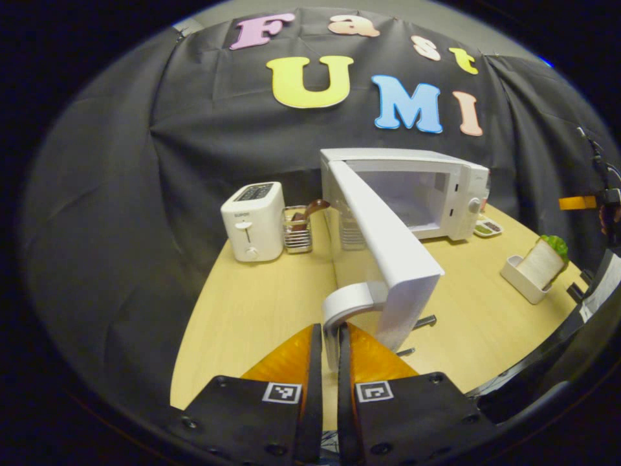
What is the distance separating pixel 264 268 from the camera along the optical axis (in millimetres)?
515

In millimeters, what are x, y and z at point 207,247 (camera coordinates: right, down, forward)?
(-489, 75, 896)

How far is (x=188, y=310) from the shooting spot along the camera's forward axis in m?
0.768

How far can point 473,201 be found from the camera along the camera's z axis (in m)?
0.439

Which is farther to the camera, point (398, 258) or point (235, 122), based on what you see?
point (235, 122)

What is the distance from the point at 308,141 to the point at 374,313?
74.9 centimetres

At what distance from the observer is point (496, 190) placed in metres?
0.839

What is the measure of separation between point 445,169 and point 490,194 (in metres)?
0.853

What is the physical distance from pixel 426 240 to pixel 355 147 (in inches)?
19.49

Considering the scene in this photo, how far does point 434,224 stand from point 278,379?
0.621 metres

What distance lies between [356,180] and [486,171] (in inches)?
17.83

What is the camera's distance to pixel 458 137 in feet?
2.428

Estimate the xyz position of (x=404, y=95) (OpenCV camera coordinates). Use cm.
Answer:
(39.5, -69.7, 64.6)

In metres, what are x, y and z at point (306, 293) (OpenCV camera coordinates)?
(-0.009, 0.147, 0.427)

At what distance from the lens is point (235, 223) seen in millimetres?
475

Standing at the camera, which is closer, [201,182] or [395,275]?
[395,275]

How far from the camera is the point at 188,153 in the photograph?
0.657 meters

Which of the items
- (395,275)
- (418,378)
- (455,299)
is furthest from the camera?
(455,299)

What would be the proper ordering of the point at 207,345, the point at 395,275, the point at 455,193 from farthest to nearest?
the point at 455,193, the point at 207,345, the point at 395,275

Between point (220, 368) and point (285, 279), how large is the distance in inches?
10.88

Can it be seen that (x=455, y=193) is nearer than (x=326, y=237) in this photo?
Yes

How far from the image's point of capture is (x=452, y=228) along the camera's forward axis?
1.669 feet

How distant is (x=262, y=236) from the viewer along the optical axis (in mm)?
497
